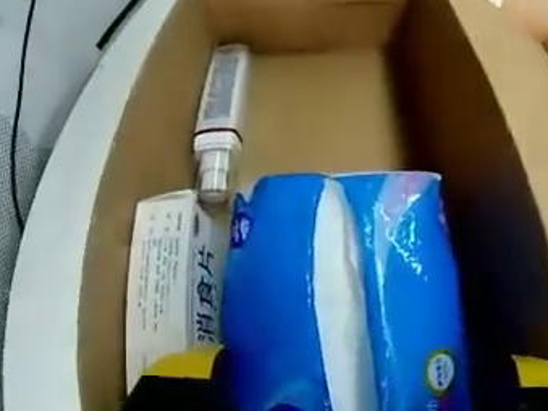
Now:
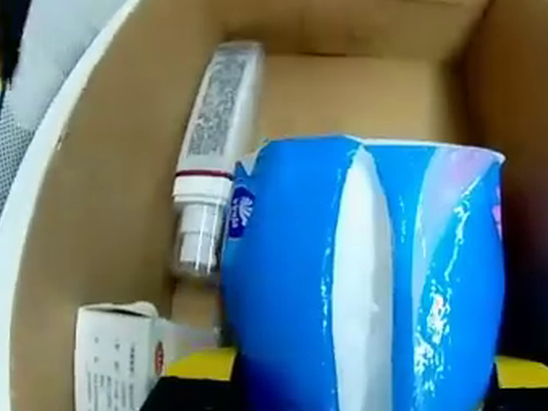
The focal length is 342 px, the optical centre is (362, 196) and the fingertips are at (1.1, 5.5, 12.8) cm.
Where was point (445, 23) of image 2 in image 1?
[382, 17]
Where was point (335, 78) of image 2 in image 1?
[305, 69]
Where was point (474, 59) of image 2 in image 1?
[407, 41]
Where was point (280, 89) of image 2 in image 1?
[265, 77]
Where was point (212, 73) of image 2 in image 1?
[215, 67]
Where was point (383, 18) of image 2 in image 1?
[335, 20]
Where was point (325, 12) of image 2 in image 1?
[293, 20]
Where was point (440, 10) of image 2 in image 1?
[376, 7]
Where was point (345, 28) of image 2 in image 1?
[308, 29]
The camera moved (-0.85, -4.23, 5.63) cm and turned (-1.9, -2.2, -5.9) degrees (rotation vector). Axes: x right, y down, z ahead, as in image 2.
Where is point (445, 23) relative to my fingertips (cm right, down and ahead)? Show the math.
In image 1: (382, 17)
Lens distortion: too large to triangulate
Estimated depth ≈ 16.5 cm
Right of the camera ≈ 4.5 cm
Down from the camera ≈ -9.4 cm
Offset = (right, down, depth) − fingertips = (4.5, -9.4, 16.5) − (1.1, 5.5, 12.8) = (3.4, -14.9, 3.7) cm
If I closed now, would that point be between the fingertips? no
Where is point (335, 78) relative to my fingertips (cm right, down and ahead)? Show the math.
In image 1: (305, 69)
Lens distortion: too large to triangulate
Estimated depth ≈ 18.4 cm
Right of the camera ≈ -1.5 cm
Down from the camera ≈ -6.7 cm
Offset = (right, down, depth) − fingertips = (-1.5, -6.7, 18.4) − (1.1, 5.5, 12.8) = (-2.6, -12.2, 5.6) cm
If I closed now, would that point be between the fingertips? no
